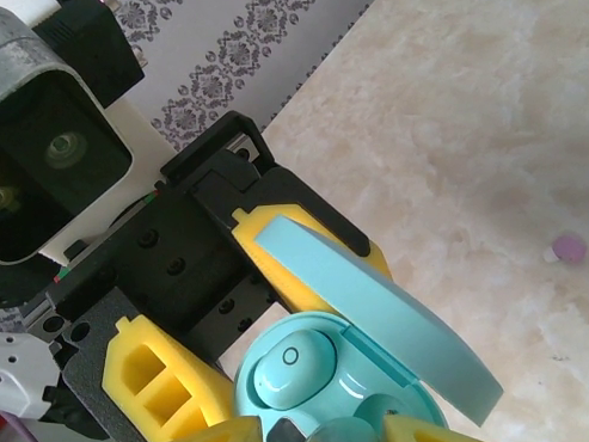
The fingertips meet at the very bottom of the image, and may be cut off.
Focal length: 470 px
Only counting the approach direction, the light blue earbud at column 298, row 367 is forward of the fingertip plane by 1 centimetre.
